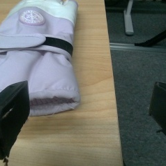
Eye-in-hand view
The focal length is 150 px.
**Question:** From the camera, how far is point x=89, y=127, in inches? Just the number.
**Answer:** 5

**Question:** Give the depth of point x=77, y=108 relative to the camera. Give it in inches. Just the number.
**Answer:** 6

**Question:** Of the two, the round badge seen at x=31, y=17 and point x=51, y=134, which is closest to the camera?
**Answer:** point x=51, y=134

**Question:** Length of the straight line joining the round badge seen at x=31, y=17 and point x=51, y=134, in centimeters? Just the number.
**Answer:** 14

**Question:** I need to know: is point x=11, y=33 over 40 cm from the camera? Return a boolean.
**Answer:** False

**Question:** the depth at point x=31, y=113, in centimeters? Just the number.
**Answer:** 13

